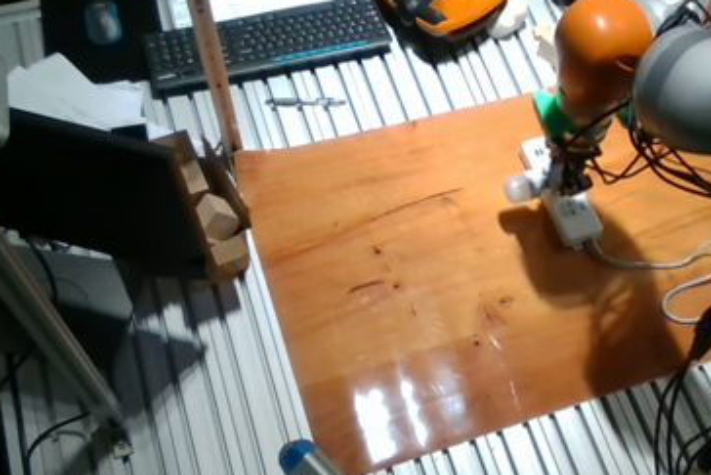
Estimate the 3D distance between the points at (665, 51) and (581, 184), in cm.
41.9
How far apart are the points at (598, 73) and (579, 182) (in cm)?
29.7
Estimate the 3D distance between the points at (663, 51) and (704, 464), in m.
0.469
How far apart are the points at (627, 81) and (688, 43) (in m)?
0.170
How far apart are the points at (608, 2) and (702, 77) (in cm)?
21.8
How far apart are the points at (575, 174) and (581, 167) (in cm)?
4.0
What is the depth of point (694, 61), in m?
0.958
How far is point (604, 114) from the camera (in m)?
1.233
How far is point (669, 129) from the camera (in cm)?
99.0
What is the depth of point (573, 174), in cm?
143.7
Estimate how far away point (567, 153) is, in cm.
136.6
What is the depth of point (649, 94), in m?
1.001
